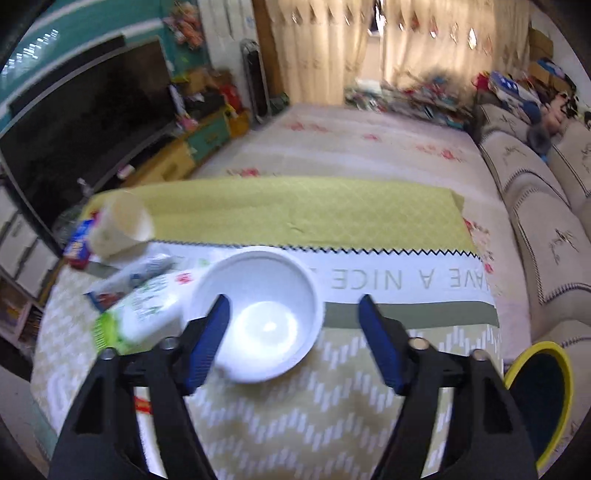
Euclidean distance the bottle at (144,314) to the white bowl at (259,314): 95 millimetres.
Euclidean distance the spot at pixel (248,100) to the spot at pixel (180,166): 1077 millimetres.
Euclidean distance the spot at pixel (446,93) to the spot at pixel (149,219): 2556 millimetres.
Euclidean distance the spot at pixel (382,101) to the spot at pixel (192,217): 2282 millimetres.
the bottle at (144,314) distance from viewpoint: 147 millimetres.
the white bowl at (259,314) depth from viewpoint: 154 millimetres.
